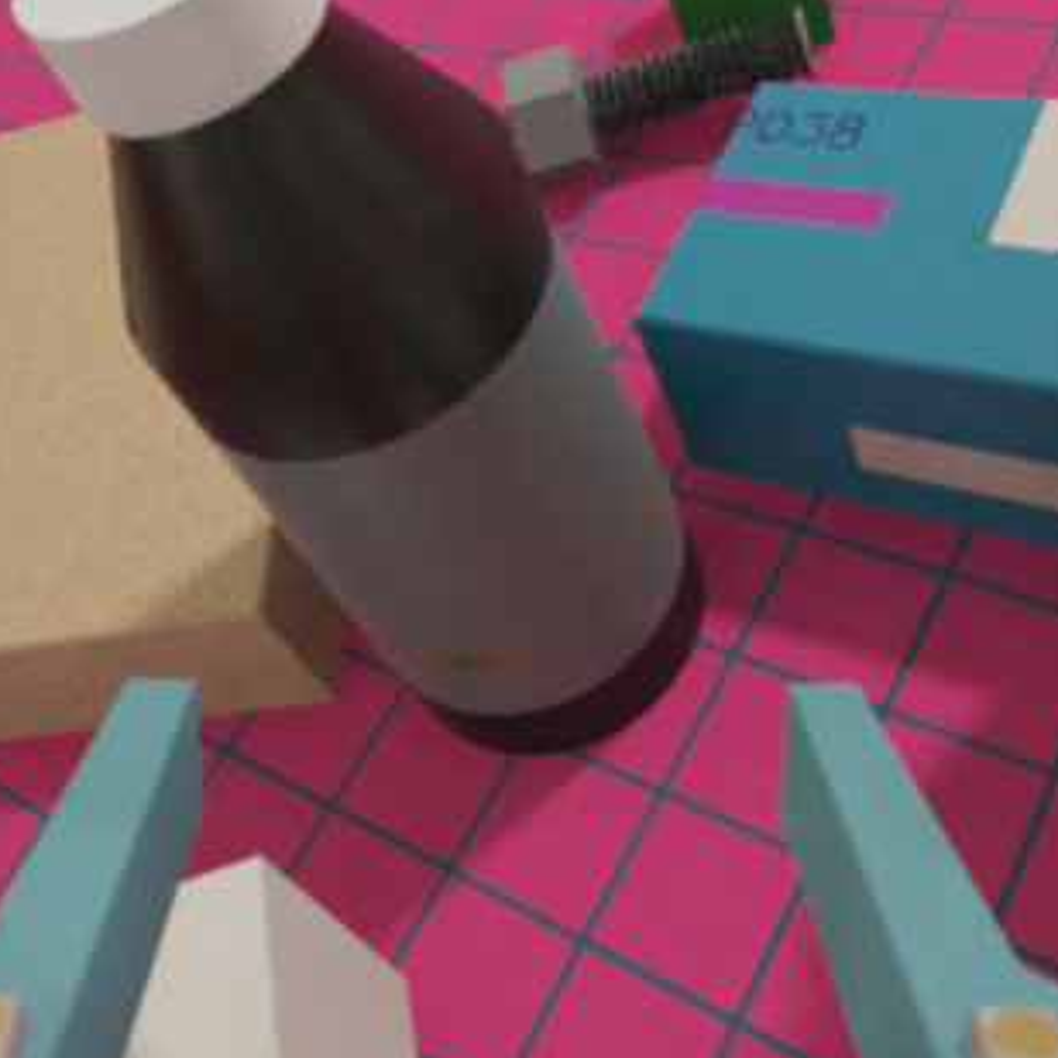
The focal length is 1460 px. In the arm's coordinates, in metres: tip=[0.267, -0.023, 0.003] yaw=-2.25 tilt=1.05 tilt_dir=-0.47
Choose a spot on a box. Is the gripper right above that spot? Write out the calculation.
Box: at (894, 307)
Spot straight below the gripper: (669, 979)
Offset right in the picture: about 0.050 m
Offset up in the picture: about 0.075 m
Picture right, in the arm's axes = (cos(yaw), sin(yaw)) = (cos(-2.25), sin(-2.25)) = (-0.628, -0.778)
Picture up, in the arm's axes = (-sin(yaw), cos(yaw)) = (0.778, -0.628)
Move = offset right * picture right + offset up * picture up = 0.050 * (-0.628, -0.778) + 0.075 * (0.778, -0.628) = (0.027, -0.086) m
Goal = tip + move = (0.267, -0.023) + (0.027, -0.086) = (0.294, -0.109) m
Length of the move = sqrt(0.027^2 + (-0.086)^2) = 0.090 m
Lined up (within 0.02 m)? 0.090 >= 0.02, so no
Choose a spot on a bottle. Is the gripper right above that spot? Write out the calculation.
Bottle: at (365, 310)
Spot straight below the gripper: (669, 979)
Offset right in the picture: about -0.005 m
Offset up in the picture: about 0.041 m
Picture right, in the arm's axes = (cos(yaw), sin(yaw)) = (cos(-2.25), sin(-2.25)) = (-0.628, -0.778)
Picture up, in the arm's axes = (-sin(yaw), cos(yaw)) = (0.778, -0.628)
Move = offset right * picture right + offset up * picture up = -0.005 * (-0.628, -0.778) + 0.041 * (0.778, -0.628) = (0.035, -0.022) m
Goal = tip + move = (0.267, -0.023) + (0.035, -0.022) = (0.302, -0.045) m
Length of the move = sqrt(0.035^2 + (-0.022)^2) = 0.041 m
Lined up (within 0.02 m)? 0.041 >= 0.02, so no
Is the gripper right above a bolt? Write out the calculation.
Bolt: at (633, 97)
Spot straight below the gripper: (669, 979)
Offset right in the picture: about 0.011 m (measured parallel to the ground, though from here the point appears left of the landing spot)
Offset up in the picture: about 0.169 m
Picture right, in the arm's axes = (cos(yaw), sin(yaw)) = (cos(-2.25), sin(-2.25)) = (-0.628, -0.778)
Picture up, in the arm's axes = (-sin(yaw), cos(yaw)) = (0.778, -0.628)
Move = offset right * picture right + offset up * picture up = 0.011 * (-0.628, -0.778) + 0.169 * (0.778, -0.628) = (0.125, -0.115) m
Goal = tip + move = (0.267, -0.023) + (0.125, -0.115) = (0.392, -0.138) m
Length of the move = sqrt(0.125^2 + (-0.115)^2) = 0.170 m
Lined up (within 0.02 m)? 0.170 >= 0.02, so no
